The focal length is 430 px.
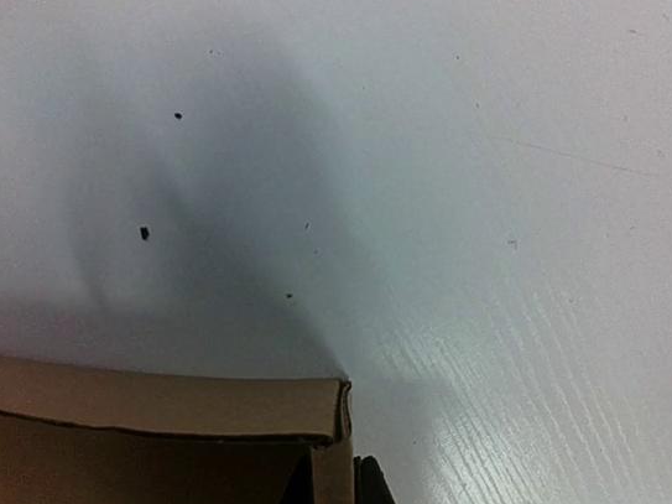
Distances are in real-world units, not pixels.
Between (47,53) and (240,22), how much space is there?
88 millimetres

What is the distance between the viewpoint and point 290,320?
0.399ft

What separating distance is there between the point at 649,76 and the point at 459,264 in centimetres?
10.9

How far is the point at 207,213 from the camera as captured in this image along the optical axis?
0.126 meters

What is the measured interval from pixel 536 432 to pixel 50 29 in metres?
0.242

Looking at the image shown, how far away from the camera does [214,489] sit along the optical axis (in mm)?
114

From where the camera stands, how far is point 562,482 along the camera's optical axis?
11.2 cm

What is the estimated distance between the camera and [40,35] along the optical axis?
0.138m

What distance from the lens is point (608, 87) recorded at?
4.83 inches

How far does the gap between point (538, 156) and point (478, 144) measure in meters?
0.021

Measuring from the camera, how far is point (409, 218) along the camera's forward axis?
122 millimetres

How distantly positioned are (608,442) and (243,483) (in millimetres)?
119

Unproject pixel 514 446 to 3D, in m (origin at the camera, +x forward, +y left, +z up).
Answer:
(0.114, -0.055, -0.060)

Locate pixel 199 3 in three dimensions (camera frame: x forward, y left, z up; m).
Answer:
(0.134, 0.051, 0.092)

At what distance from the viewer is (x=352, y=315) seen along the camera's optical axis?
0.121 metres

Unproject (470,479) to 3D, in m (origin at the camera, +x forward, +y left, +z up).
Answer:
(0.114, -0.042, -0.070)

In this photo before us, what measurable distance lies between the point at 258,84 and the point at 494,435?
0.435ft

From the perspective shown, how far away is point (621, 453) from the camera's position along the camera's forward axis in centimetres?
11.1
